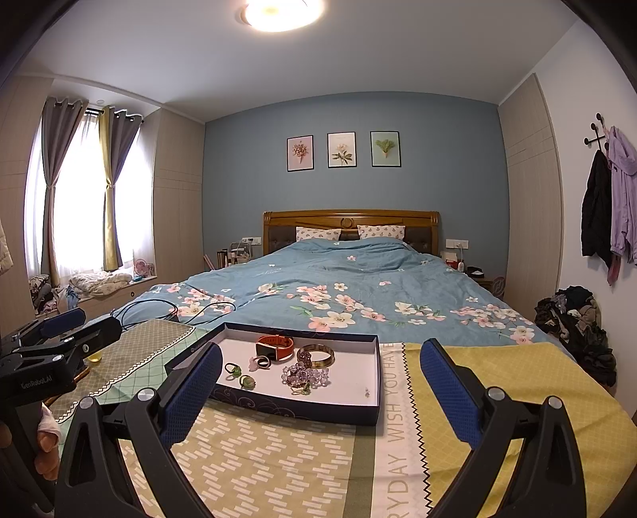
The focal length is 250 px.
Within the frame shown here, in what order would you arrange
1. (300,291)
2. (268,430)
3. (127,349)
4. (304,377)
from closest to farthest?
(268,430), (304,377), (127,349), (300,291)

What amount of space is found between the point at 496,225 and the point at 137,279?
3761 millimetres

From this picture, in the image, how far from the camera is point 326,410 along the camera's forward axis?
0.243m

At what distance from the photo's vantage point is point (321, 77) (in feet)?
6.021

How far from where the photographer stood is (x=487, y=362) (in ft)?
1.070

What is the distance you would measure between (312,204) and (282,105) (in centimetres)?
130.9

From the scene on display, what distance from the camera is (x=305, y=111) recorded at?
2301mm

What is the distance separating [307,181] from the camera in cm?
246.1

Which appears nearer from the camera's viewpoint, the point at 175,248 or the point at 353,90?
the point at 353,90

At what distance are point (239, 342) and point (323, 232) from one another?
1.925m

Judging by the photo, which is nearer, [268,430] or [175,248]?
[268,430]

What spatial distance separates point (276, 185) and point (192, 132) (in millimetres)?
1416

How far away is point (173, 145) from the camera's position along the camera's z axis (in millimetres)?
2164

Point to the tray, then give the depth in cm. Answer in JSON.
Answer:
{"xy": [369, 414], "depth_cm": 23.5}

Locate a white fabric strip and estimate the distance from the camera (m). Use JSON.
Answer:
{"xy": [393, 402], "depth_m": 0.278}

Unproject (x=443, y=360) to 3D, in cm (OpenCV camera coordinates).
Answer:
(5.0, 3.4, 8.6)

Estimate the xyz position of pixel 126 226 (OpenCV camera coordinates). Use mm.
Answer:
(-2110, -535, 2018)

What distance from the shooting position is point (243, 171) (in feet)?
8.568

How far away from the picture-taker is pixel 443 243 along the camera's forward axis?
2245 millimetres
